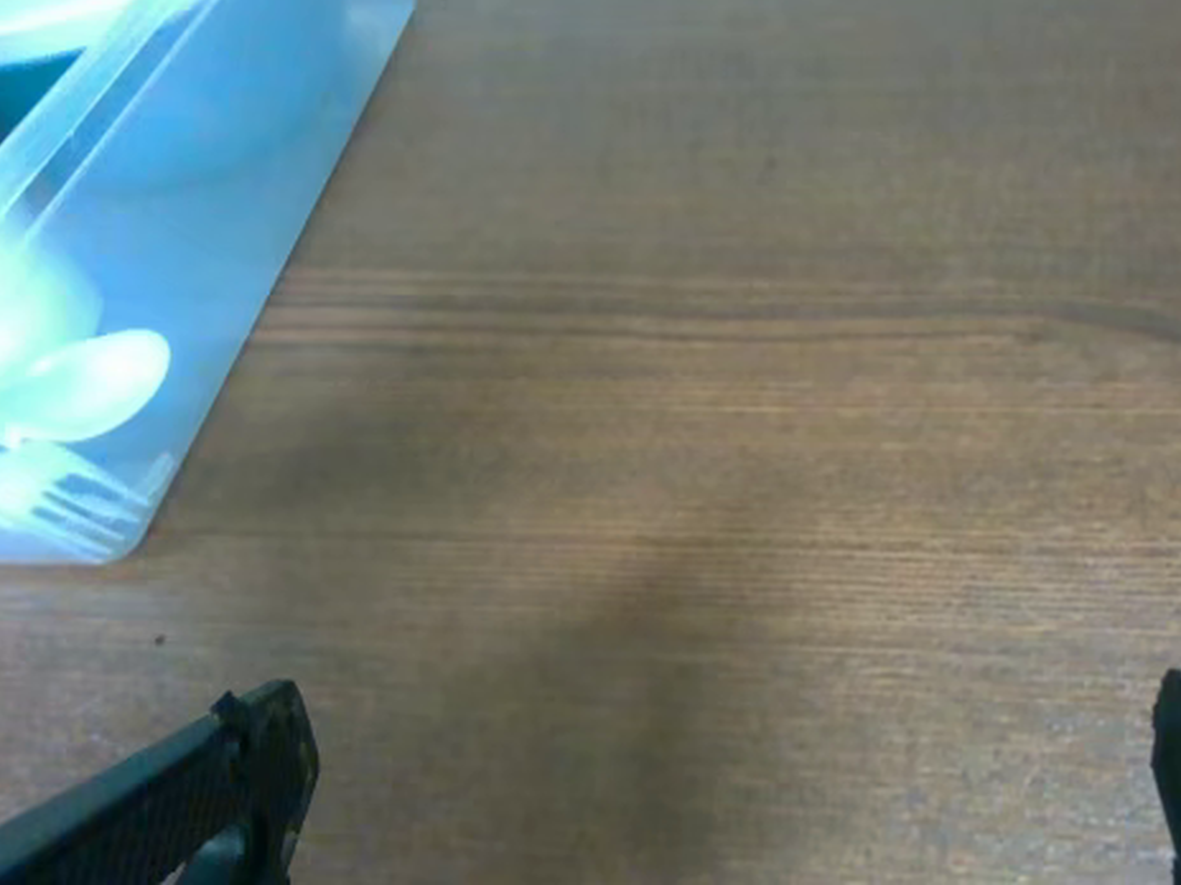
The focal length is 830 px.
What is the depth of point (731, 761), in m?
0.19
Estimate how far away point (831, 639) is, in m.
0.21
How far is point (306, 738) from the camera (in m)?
0.10
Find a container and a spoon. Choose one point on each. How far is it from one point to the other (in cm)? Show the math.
Container: pixel (153, 176), depth ~ 22.5 cm
Spoon: pixel (82, 390), depth ~ 21.0 cm
Gap in the image plane ~ 6.0 cm
Depth gap = 22.5 - 21.0 = 1.5 cm
Distance = sqrt(gap in the image plane**2 + depth gap**2) = sqrt(6.0**2 + 1.5**2) = 6.2 cm
